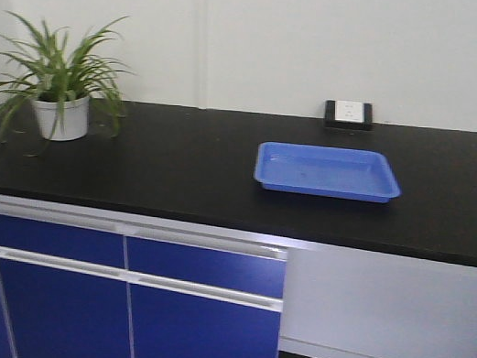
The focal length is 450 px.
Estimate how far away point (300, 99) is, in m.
1.54
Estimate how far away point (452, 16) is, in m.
1.33
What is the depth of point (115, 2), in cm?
154.3
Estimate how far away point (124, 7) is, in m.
1.55
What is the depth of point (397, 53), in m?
1.42
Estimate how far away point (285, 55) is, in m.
1.50
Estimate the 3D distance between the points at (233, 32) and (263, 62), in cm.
14.3
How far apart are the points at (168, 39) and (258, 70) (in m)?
0.33
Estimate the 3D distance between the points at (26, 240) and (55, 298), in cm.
18.4
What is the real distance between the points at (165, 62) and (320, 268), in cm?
86.7
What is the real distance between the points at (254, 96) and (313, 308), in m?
0.73
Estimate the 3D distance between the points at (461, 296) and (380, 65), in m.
0.74
